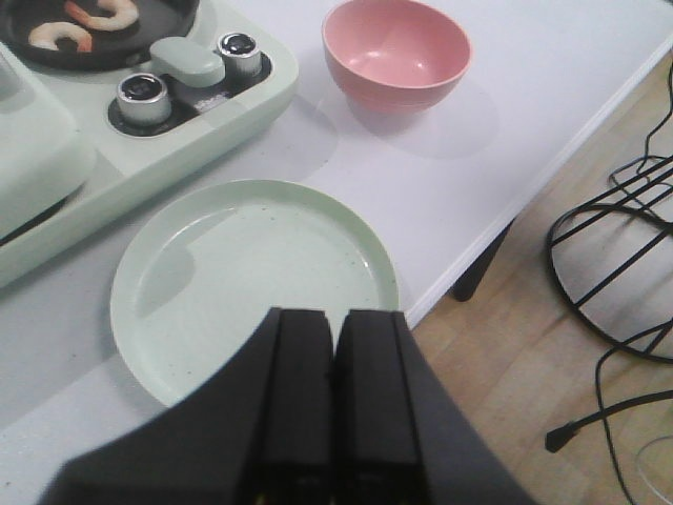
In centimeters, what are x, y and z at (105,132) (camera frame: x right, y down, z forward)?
(-15.8, -6.6, 35.4)

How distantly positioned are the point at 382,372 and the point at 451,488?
26mm

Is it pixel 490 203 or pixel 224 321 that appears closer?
pixel 224 321

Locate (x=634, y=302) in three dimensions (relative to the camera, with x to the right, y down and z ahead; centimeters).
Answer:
(76.1, 18.8, 133.2)

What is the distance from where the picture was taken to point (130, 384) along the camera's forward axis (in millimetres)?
315

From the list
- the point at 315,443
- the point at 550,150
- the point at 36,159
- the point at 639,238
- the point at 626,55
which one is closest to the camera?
the point at 315,443

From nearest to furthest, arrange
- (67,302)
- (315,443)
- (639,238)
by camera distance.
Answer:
(315,443)
(67,302)
(639,238)

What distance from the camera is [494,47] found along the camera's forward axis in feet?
1.89

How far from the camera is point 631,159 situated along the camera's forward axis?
1666mm

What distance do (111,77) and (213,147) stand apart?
93 mm

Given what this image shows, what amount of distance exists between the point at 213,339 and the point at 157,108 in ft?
0.52

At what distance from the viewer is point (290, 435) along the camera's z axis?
0.08 metres

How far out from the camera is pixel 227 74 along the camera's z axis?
39.7cm

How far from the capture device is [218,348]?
13.03 inches

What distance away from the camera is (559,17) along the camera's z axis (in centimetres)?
62.8

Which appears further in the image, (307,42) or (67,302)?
(307,42)

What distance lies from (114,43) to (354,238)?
0.24 meters

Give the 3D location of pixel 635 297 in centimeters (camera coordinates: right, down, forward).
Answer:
(76.9, 17.5, 134.1)

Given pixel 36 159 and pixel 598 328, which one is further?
pixel 598 328

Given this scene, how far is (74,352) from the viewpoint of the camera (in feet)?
1.06

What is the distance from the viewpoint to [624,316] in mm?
1303

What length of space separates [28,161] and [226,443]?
0.27 metres

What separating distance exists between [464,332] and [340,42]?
914 millimetres
